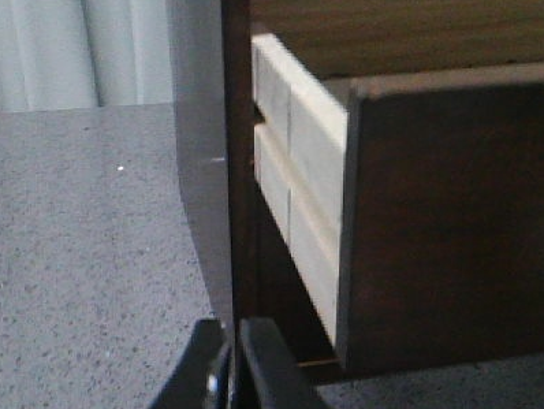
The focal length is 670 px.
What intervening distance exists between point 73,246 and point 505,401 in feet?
0.958

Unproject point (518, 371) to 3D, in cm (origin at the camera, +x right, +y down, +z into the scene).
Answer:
(12.4, 8.4, 35.4)

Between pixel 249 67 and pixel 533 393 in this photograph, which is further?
pixel 533 393

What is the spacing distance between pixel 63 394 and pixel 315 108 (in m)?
0.223

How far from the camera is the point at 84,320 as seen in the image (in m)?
0.392

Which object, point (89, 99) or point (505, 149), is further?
point (89, 99)

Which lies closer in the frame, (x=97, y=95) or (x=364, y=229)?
(x=364, y=229)

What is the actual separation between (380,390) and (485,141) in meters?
0.212

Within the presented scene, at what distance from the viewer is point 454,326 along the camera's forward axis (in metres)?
0.177

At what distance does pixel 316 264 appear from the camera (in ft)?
0.643

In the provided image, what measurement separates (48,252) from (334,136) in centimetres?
34.5

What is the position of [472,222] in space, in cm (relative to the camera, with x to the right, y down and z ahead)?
(4.7, 0.4, 16.4)

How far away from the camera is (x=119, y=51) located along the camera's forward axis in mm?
746

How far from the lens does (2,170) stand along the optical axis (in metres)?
0.598

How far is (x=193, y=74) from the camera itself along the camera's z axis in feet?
1.136

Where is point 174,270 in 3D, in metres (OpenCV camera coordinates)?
(-0.064, 0.043, 0.442)

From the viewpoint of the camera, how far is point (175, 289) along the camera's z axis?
42.2cm

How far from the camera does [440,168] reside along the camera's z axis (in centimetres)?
15.6

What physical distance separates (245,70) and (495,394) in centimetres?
20.0

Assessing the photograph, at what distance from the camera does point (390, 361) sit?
0.179 meters

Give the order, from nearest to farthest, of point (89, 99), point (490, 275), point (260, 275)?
point (490, 275), point (260, 275), point (89, 99)

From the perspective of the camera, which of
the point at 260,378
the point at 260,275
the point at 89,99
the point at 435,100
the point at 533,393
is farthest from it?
the point at 89,99

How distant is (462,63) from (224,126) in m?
0.151
